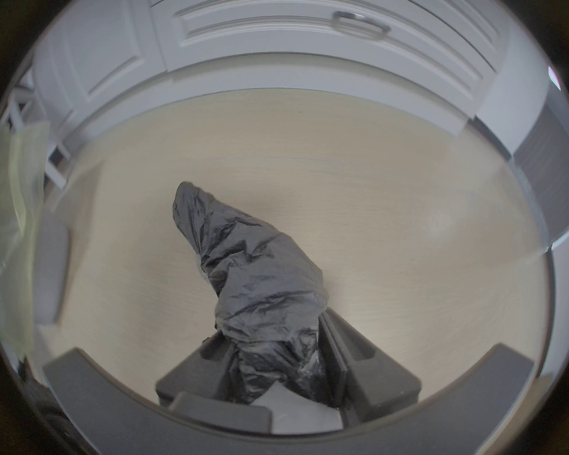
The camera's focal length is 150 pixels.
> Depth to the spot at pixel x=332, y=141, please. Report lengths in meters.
0.173 m
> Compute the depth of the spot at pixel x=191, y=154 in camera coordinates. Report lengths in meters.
0.153 m
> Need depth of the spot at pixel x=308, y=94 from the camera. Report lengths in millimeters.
248 mm
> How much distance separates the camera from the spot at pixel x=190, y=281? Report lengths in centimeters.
10.0 cm
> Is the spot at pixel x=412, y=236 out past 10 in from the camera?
no
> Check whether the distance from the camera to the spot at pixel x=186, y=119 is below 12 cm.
no
